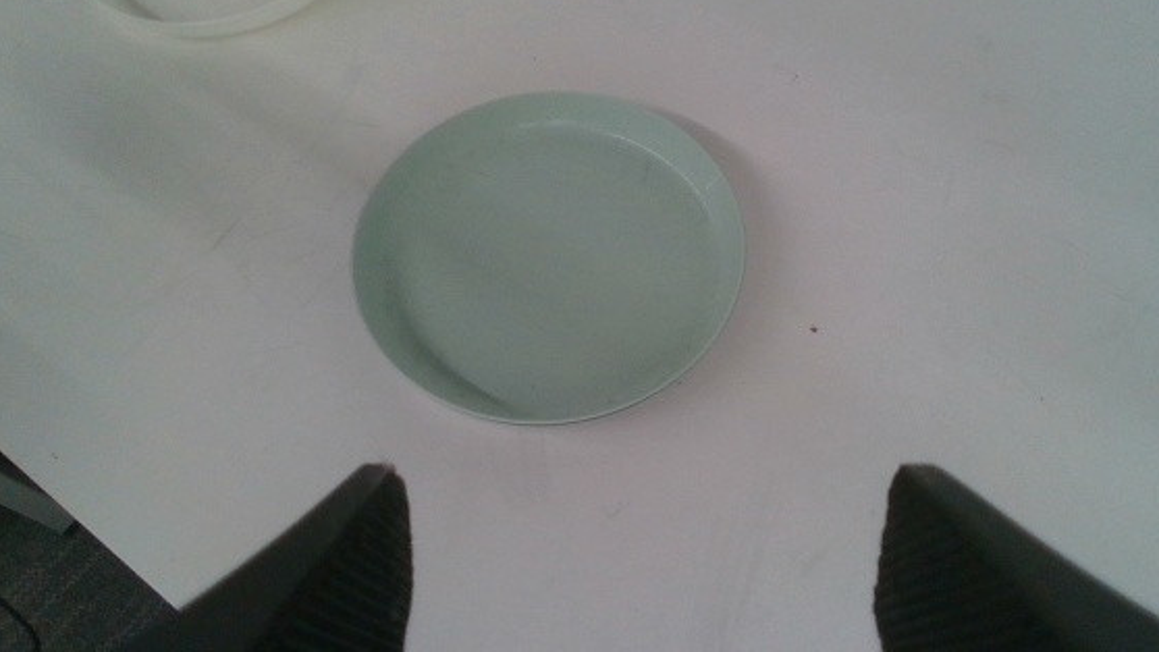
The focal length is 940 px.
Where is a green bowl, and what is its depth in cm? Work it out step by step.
Position in the image: (551, 260)
Opposite edges: (354, 258), (744, 258)
Size in the image = 744 − 354 = 390 px
Physical size ≈ 18.2 cm
Distance from the camera = focal length × physical size / size in the image = 940 × 18.2 / 390 = 43.9 cm
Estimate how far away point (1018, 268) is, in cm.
43.3
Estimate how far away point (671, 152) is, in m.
0.469
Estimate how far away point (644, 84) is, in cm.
50.8
